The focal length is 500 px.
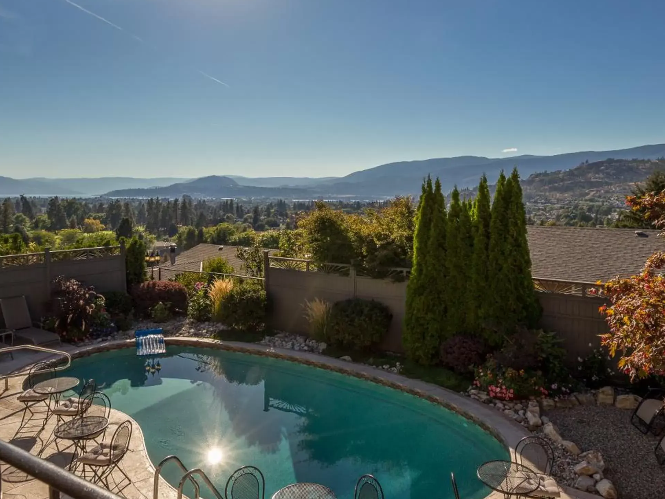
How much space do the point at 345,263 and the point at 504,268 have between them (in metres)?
4.29

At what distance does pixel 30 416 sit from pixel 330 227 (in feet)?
23.5

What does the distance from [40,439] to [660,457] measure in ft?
29.7

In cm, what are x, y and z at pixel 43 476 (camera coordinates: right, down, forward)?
(-64, 50, 121)

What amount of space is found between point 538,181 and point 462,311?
5373 cm

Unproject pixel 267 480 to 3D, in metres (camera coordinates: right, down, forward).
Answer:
(-0.89, 3.28, 7.34)

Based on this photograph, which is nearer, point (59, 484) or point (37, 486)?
point (59, 484)

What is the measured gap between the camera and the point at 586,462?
21.3 feet

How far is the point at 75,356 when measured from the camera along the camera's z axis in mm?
12310

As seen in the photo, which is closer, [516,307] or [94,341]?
[516,307]

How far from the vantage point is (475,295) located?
406 inches

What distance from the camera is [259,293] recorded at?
13609 mm

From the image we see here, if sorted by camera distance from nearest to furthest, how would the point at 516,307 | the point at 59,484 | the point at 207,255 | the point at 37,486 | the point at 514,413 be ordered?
the point at 59,484, the point at 37,486, the point at 514,413, the point at 516,307, the point at 207,255

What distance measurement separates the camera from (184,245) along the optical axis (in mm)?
78694

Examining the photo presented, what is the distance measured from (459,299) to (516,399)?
8.17 ft

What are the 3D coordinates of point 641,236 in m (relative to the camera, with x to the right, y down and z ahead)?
(8.84, -0.38, 13.29)

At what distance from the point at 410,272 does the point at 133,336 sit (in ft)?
24.5

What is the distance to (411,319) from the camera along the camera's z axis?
36.3 ft

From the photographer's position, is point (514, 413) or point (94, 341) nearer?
point (514, 413)

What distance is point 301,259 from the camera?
45.5 feet

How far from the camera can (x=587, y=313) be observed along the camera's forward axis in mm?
9496

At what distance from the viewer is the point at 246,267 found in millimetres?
15947

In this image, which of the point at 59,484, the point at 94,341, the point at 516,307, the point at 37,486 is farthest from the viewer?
the point at 94,341
